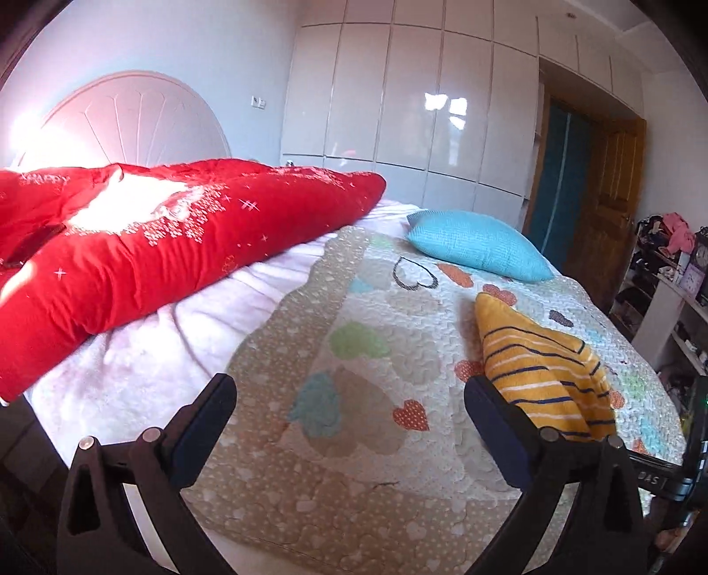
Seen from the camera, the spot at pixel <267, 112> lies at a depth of 174.7 centimetres.
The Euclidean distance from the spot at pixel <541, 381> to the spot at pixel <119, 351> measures 54.9 centimetres.
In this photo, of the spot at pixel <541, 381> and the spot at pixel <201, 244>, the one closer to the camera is the spot at pixel <541, 381>.
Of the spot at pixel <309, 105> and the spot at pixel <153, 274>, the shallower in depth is the spot at pixel <153, 274>.
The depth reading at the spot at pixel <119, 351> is 27.8 centimetres.
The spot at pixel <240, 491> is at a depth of 16.7 centimetres.
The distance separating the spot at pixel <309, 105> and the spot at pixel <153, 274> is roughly 224.8 centimetres.
